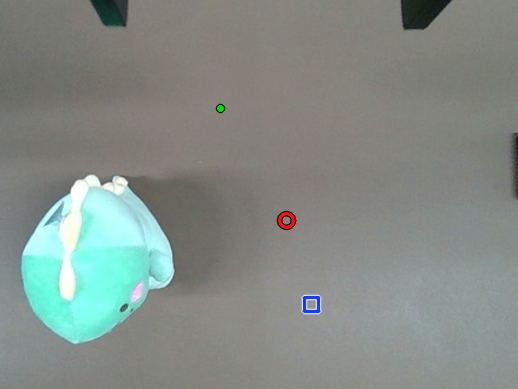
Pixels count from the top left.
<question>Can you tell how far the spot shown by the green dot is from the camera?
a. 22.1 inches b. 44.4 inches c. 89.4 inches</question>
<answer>a</answer>
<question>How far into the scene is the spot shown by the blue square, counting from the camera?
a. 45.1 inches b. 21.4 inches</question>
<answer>b</answer>
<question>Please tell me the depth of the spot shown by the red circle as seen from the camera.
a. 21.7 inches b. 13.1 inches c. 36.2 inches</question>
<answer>a</answer>
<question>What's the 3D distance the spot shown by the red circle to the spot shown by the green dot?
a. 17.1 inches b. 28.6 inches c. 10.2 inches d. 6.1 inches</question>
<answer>d</answer>
